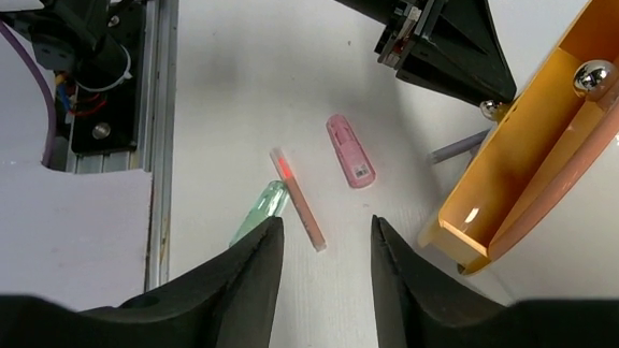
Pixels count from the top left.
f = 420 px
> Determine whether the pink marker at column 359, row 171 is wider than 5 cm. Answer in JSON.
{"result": false}
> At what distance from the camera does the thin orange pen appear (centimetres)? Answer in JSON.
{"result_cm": 44.5}
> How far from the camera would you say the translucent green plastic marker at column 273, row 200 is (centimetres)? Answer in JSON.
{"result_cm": 43.5}
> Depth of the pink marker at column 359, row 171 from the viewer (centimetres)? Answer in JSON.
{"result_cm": 43.0}
